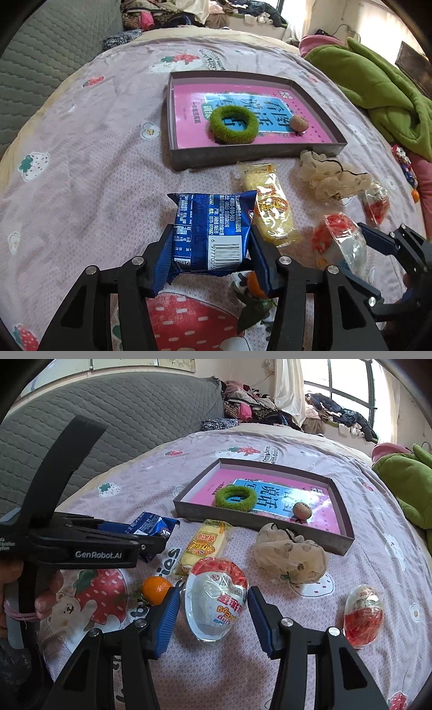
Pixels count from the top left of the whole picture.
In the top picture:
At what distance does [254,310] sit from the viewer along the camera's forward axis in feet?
0.34

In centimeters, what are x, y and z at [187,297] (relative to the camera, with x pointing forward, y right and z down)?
(12.6, -2.3, 10.2)

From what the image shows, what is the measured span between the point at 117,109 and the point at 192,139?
0.541ft

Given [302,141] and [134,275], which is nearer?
[134,275]

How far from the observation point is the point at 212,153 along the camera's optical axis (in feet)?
0.62

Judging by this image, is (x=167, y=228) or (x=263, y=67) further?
(x=263, y=67)

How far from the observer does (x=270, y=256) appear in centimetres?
8.3

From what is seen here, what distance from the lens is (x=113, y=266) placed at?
12.3cm

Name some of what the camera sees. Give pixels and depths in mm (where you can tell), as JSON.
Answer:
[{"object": "yellow snack bar", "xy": [268, 206], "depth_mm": 155}, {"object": "blue snack packet", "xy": [209, 231], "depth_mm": 106}, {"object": "small brown nut", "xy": [299, 124], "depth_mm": 241}, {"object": "frilly beige scrunchie", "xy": [333, 181], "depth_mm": 149}, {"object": "shallow grey box", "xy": [243, 158], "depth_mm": 207}, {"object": "rumpled green blanket", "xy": [378, 86]}]

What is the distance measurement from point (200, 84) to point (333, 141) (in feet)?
0.97

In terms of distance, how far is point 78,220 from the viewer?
0.14 m

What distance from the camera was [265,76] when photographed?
1.052ft

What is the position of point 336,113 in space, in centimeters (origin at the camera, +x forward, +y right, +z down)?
(33.6, 33.9, -19.8)

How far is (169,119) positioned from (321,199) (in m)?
0.23

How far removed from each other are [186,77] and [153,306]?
382mm

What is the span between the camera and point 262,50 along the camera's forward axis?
541mm

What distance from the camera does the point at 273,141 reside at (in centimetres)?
23.8

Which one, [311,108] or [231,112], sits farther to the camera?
[311,108]
